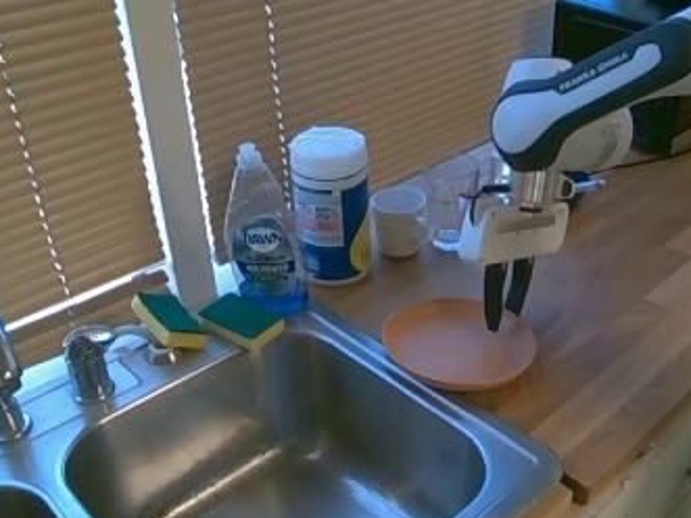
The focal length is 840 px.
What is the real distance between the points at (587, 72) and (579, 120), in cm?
4.9
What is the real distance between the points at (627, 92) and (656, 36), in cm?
5.9
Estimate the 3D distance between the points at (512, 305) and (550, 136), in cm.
31.3
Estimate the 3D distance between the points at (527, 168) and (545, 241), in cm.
21.8
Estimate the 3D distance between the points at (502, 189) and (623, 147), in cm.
15.4
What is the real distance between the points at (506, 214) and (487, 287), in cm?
10.7
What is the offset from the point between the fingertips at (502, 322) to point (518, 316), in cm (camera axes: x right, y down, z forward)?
2.3, -0.8, 0.6
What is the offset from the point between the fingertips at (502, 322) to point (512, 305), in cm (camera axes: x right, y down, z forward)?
1.5, -2.1, 1.1
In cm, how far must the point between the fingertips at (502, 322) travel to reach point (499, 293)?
5.9
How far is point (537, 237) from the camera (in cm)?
109.5
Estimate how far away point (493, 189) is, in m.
1.022
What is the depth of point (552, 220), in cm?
111.9
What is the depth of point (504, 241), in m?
1.039
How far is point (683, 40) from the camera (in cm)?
78.6
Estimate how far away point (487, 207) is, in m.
1.004
